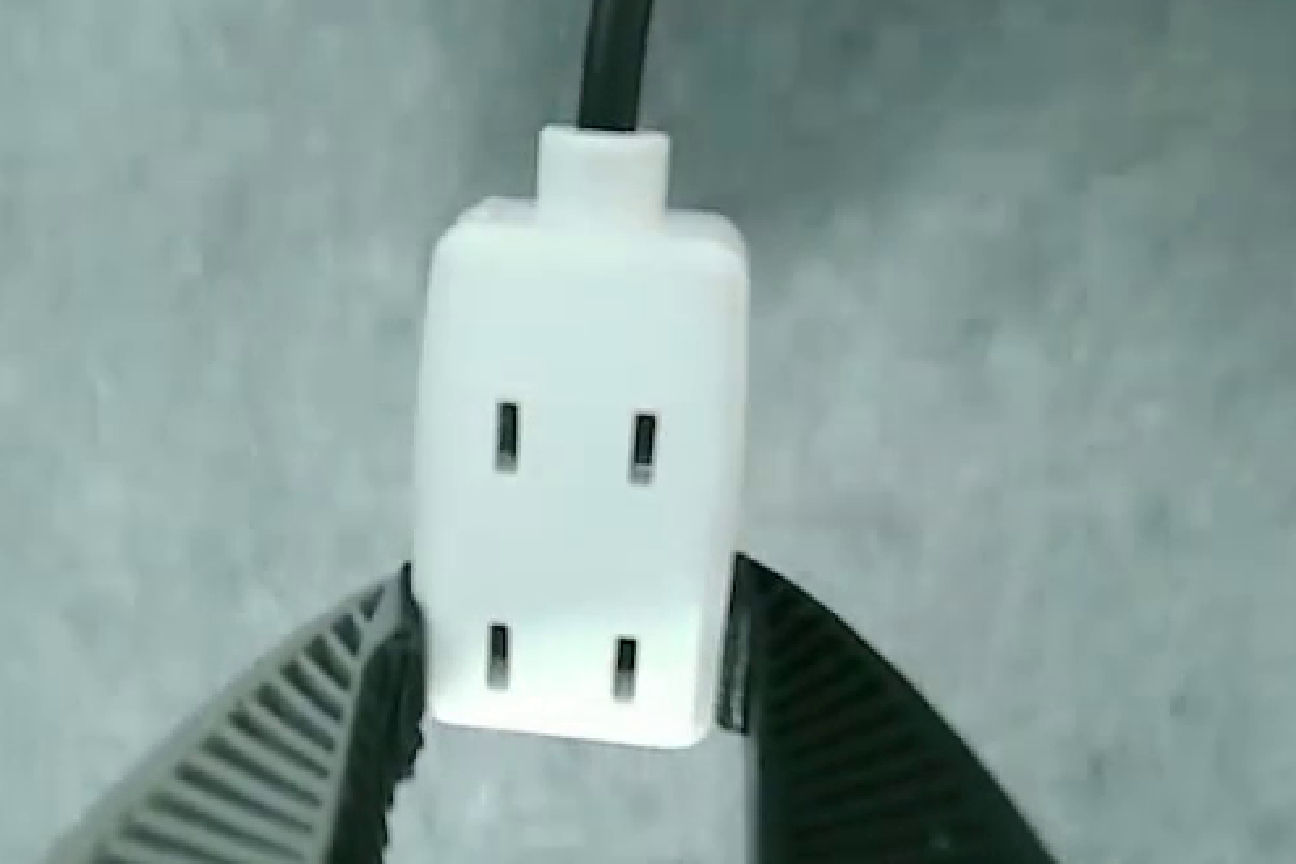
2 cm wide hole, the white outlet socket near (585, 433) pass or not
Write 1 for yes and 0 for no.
0
